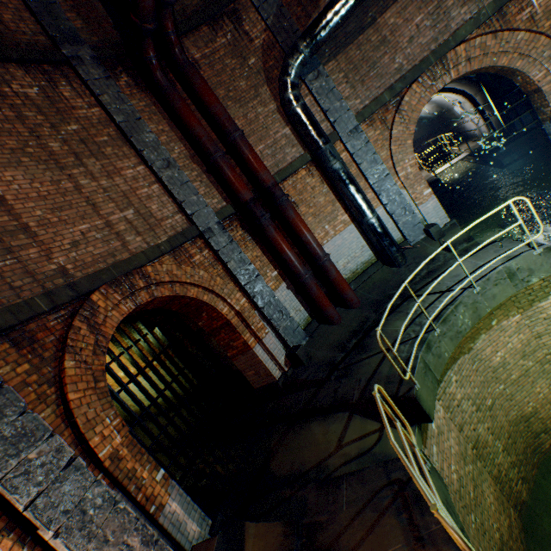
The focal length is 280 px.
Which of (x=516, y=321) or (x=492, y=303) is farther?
(x=516, y=321)

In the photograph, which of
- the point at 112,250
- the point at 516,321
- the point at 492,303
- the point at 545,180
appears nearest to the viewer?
the point at 112,250

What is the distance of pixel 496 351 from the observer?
21.7ft

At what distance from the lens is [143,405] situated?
732 cm

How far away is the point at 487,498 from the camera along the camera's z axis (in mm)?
5691

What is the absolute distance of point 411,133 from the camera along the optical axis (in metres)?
8.62

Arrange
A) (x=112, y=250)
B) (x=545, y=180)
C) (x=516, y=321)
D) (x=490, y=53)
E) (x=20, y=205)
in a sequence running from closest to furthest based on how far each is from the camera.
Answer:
(x=20, y=205) < (x=112, y=250) < (x=516, y=321) < (x=490, y=53) < (x=545, y=180)

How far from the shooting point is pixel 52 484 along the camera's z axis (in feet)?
9.86

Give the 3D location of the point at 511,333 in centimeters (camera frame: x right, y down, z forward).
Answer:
(568, 140, 662)

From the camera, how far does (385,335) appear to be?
6652 millimetres

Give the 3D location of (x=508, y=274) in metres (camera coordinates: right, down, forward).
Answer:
(5.15, -0.03, 6.09)

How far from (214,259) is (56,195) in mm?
3472

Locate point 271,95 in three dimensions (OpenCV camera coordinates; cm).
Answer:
(-12, -557, 855)

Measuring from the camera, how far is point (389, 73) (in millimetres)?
8234

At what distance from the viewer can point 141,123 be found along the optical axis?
7.00 meters

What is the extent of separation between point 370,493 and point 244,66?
1065 cm

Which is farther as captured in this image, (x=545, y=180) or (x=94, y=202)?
(x=545, y=180)

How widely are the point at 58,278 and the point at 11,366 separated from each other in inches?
63.0

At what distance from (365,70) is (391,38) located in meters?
0.96

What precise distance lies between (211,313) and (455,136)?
21882 millimetres

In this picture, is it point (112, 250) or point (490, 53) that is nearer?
point (112, 250)

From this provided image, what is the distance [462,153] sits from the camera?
1543 cm

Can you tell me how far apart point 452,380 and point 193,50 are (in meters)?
11.1
